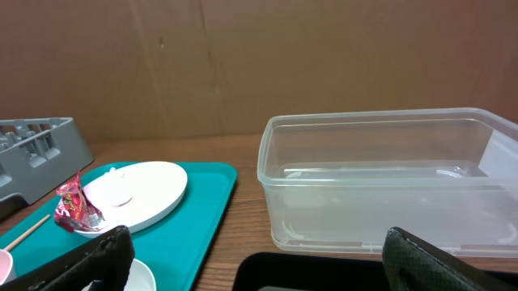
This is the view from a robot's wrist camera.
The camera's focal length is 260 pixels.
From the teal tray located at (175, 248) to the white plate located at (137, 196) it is 0.147 m.
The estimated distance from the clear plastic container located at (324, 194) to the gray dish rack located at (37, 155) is 0.519 m.
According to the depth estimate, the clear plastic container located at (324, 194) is 0.267 m from the camera.
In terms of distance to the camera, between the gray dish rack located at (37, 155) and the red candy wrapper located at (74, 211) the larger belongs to the gray dish rack.
